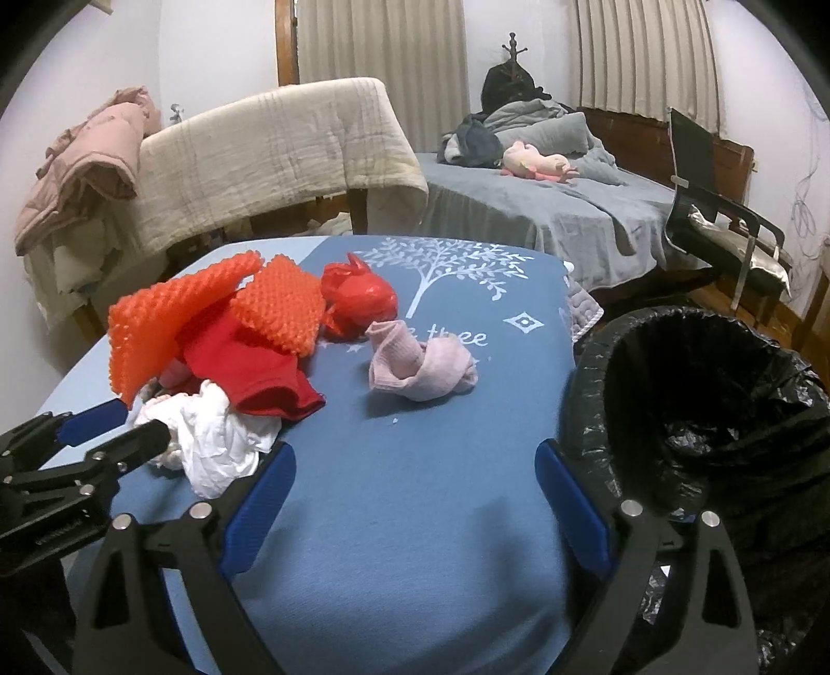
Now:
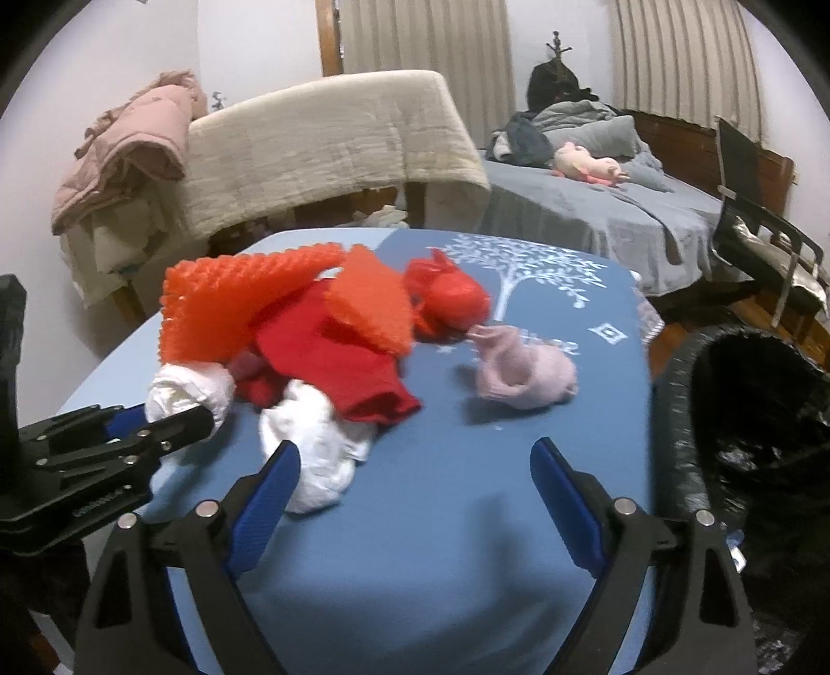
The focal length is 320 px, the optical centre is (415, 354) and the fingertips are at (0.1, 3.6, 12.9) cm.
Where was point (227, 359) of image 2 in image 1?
[160, 371]
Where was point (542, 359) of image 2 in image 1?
[433, 351]
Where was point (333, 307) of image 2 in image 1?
[239, 313]
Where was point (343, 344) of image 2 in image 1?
[251, 347]
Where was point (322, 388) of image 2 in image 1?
[222, 385]
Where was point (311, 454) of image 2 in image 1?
[212, 444]
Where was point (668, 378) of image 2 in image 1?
[584, 363]
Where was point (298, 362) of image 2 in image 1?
[211, 365]
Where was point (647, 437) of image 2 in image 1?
[557, 425]
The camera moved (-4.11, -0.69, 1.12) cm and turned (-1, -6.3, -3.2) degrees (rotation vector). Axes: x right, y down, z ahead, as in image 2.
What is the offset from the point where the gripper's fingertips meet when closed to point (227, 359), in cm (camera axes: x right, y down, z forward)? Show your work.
Same point in image 1: (160, 371)
Lens distortion: too large to triangulate
Depth by eye ~ 18.1 cm
Right of the camera ~ -12.1 cm
Down from the camera ~ 0.4 cm
From the fingertips = (right, down, depth) - fingertips = (-12.1, 0.4, 18.1) - (0.1, 3.6, 12.9) = (-12.2, -3.2, 5.2) cm
Between the fingers? no
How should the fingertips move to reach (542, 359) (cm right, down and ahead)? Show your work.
Same point in image 1: (433, 351)
Lens distortion: too large to triangulate
Depth by eye ~ 16.6 cm
Right of the camera ~ 7.0 cm
Down from the camera ~ 0.3 cm
From the fingertips = (right, down, depth) - fingertips = (7.0, 0.3, 16.6) - (0.1, 3.6, 12.9) = (6.9, -3.3, 3.7) cm
Between the fingers? no
